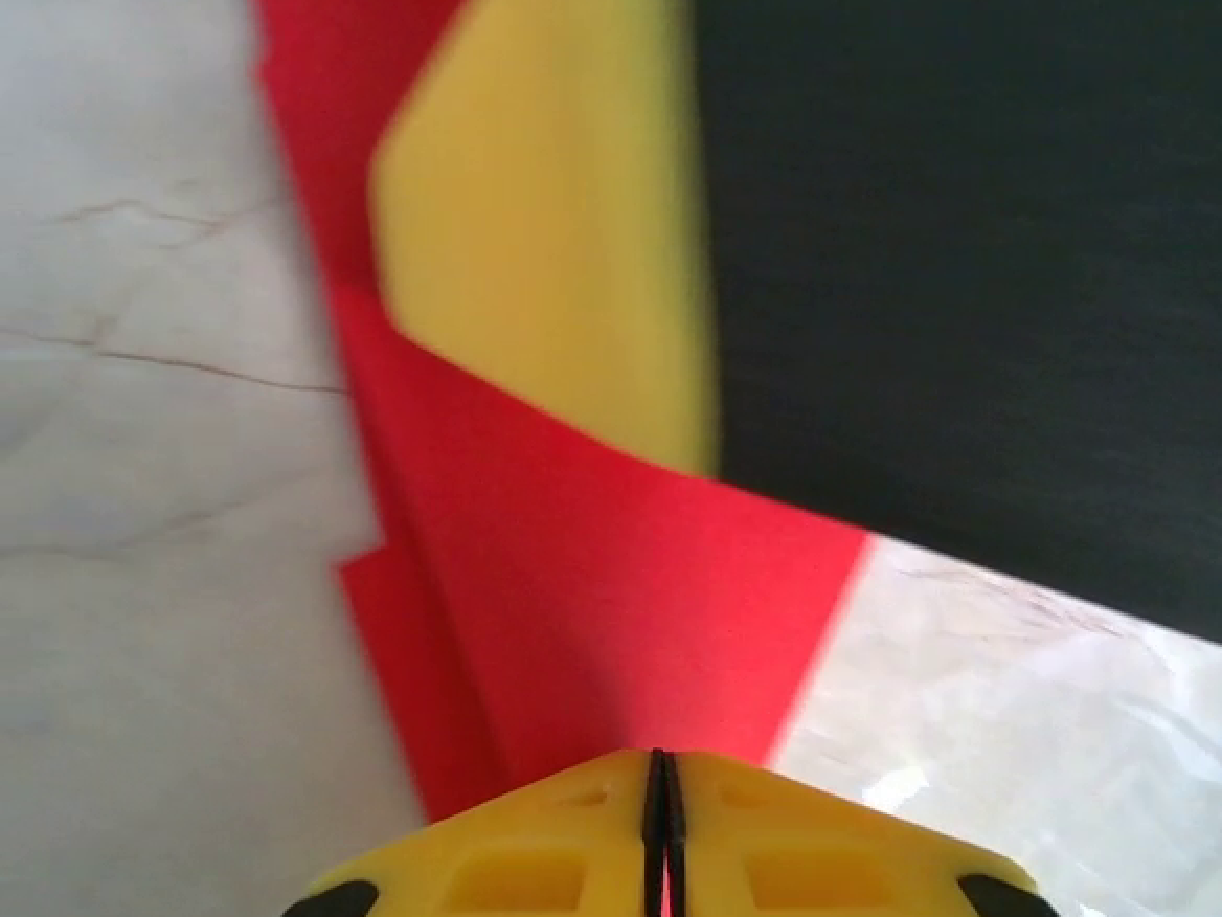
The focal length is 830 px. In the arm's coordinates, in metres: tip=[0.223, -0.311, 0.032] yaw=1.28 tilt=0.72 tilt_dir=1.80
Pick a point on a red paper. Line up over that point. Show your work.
Red paper: pixel (607, 585)
Going straight down, the gripper lands at: (601, 753)
Offset right in the picture ≈ 0.001 m
Offset up in the picture ≈ 0.022 m
Picture right, in the arm's axes = (cos(yaw), sin(yaw)) = (cos(1.28), sin(1.28)) = (0.287, 0.958)
Picture up, in the arm's axes = (-sin(yaw), cos(yaw)) = (-0.958, 0.287)
Move = offset right * picture right + offset up * picture up = 0.001 * (0.287, 0.958) + 0.022 * (-0.958, 0.287) = (-0.021, 0.007) m
New position = tip + move = (0.223, -0.311) + (-0.021, 0.007) = (0.202, -0.304) m
Length of the move = sqrt((-0.021)^2 + 0.007^2) = 0.022 m
Lined up before moving (within 0.02 m)? 0.022 >= 0.02, so no
